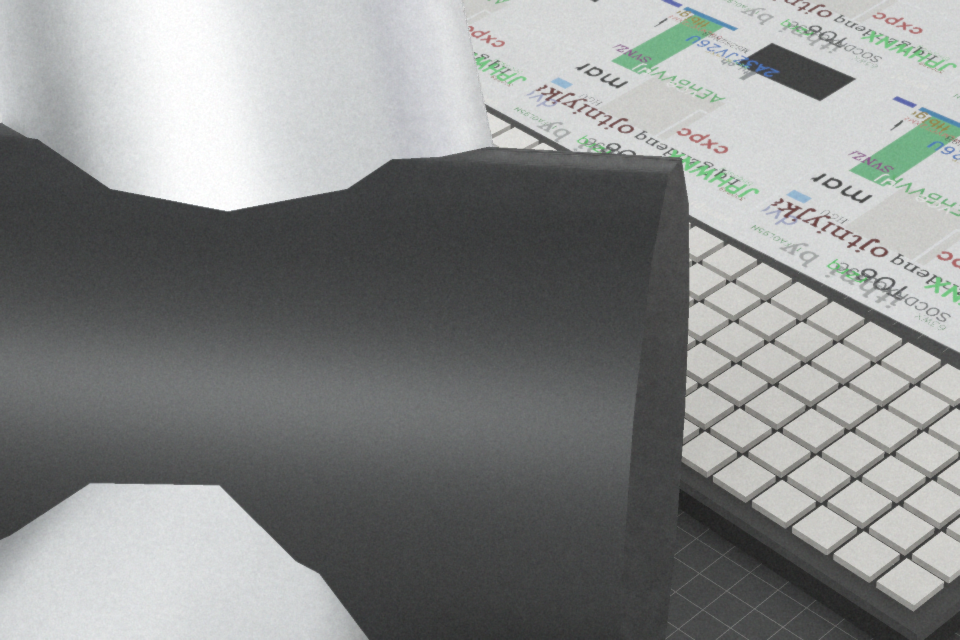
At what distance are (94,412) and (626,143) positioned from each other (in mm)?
2181

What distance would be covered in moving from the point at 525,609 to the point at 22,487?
0.07m

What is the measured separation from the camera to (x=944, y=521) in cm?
72.1

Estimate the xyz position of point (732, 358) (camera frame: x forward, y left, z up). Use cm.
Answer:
(80.1, -9.9, -1.5)

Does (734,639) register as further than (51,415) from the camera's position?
Yes

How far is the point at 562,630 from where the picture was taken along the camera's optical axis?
0.838ft

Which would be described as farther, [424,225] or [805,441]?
[805,441]

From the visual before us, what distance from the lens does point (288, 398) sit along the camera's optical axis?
260mm

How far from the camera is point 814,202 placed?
2306 millimetres

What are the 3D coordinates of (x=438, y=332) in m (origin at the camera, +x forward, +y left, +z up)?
(0.261, 0.005, -0.002)

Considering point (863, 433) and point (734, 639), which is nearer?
point (734, 639)

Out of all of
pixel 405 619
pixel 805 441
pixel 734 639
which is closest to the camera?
pixel 405 619

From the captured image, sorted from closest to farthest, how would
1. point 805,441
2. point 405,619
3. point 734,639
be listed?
point 405,619 < point 734,639 < point 805,441

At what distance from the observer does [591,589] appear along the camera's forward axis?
0.25 meters

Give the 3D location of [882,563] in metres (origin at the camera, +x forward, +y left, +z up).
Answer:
(0.704, -0.139, -0.084)

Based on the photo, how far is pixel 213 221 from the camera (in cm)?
27.5

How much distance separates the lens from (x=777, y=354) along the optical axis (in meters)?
0.80

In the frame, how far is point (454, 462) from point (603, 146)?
218.0 centimetres

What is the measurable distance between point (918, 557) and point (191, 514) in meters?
0.49

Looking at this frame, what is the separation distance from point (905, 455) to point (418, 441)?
0.52 meters

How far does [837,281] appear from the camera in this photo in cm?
218.5

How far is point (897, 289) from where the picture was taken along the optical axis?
7.116 ft
